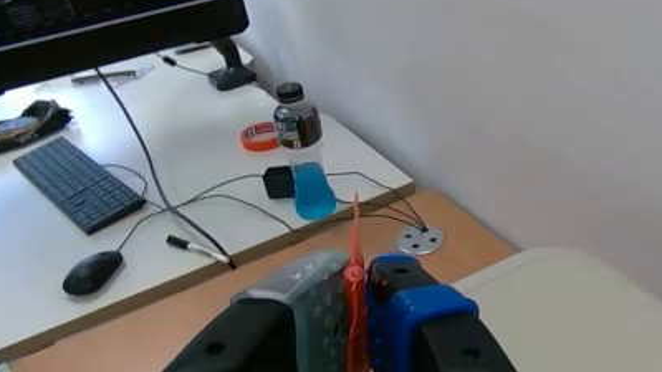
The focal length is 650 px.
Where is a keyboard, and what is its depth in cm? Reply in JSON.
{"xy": [86, 192], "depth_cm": 119.7}
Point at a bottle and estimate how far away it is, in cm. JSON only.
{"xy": [300, 129], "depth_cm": 98.1}
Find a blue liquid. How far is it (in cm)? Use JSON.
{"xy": [313, 195], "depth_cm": 107.6}
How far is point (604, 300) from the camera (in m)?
0.561
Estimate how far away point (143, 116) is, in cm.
147.1
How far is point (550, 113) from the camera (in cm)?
79.2
